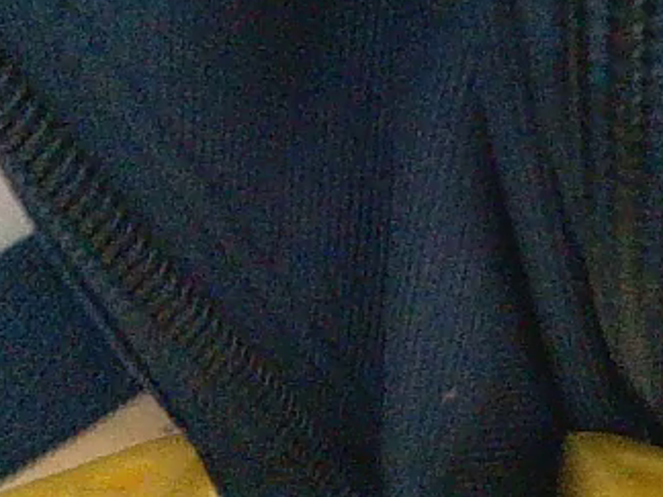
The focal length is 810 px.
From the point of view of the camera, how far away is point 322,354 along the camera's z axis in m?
0.083

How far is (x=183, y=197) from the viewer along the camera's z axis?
7.5 centimetres

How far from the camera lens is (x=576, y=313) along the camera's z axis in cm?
8.0

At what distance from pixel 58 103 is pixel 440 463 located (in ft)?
0.166

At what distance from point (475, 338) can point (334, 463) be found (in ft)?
0.064

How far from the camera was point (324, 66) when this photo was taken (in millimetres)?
75

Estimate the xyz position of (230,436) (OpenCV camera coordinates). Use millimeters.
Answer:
(-10, 18, 81)

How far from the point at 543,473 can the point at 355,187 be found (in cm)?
3.9

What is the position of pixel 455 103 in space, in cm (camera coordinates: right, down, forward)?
(1.1, -1.3, 7.2)

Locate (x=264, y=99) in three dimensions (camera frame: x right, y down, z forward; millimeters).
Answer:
(-6, -14, 75)

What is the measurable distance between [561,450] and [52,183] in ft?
0.206

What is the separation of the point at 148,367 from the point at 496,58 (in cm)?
4.4

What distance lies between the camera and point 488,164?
2.95 inches

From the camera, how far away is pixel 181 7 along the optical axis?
2.77 inches

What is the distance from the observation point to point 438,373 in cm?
8.0

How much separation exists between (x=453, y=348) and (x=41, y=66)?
0.150 ft

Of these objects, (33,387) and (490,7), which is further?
(33,387)

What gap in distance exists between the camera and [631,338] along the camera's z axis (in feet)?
0.257

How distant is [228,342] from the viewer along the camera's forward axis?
3.09 inches
